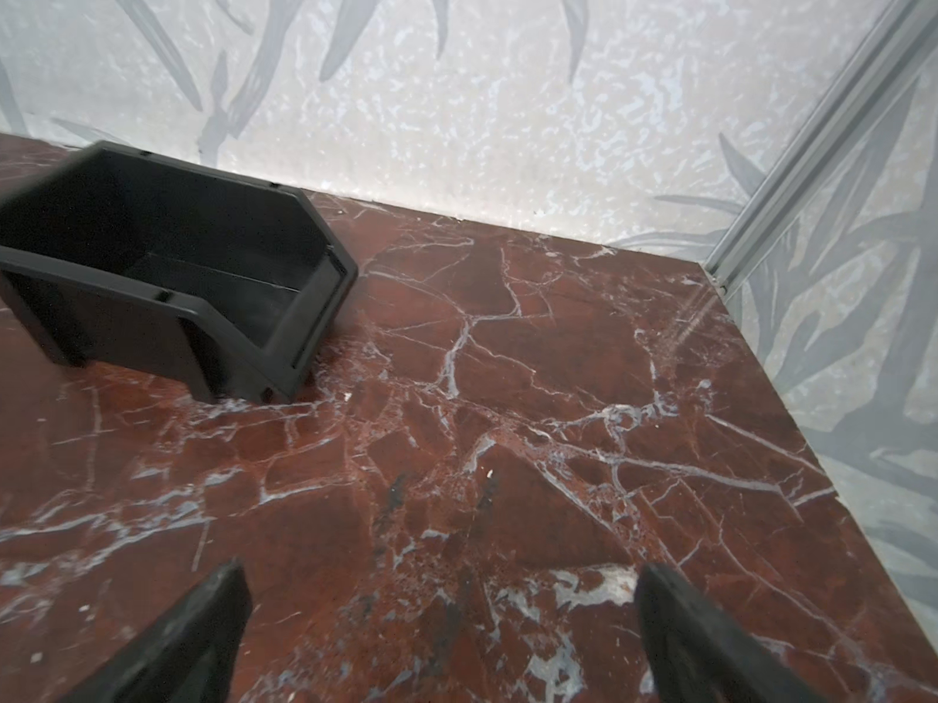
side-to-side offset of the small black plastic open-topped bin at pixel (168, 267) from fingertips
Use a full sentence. The left/right displacement of the small black plastic open-topped bin at pixel (168, 267) relative to the tool tip is 21 centimetres left.
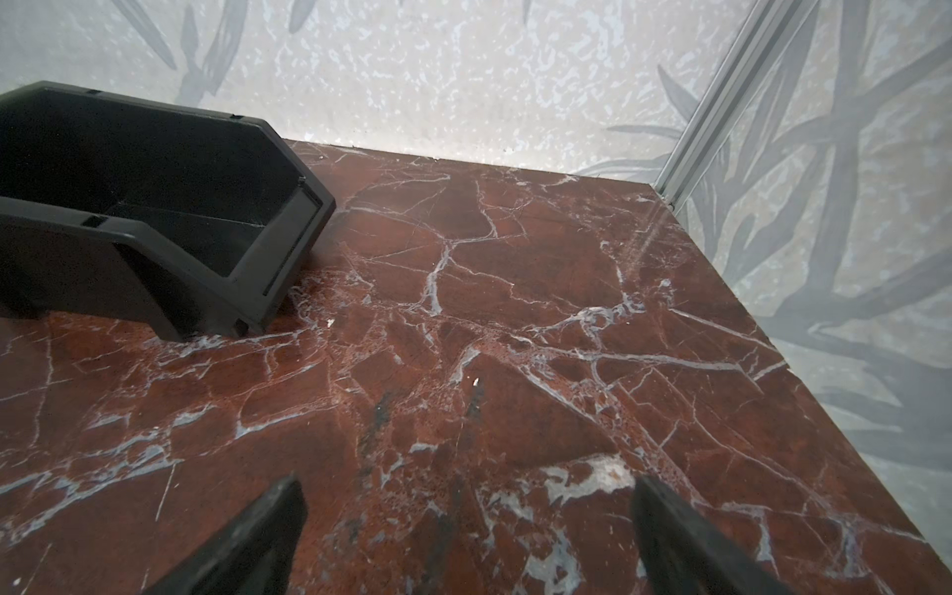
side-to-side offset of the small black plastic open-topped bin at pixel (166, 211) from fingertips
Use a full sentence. The left/right displacement of the small black plastic open-topped bin at pixel (166, 211) relative to the tool tip is 24 centimetres left.
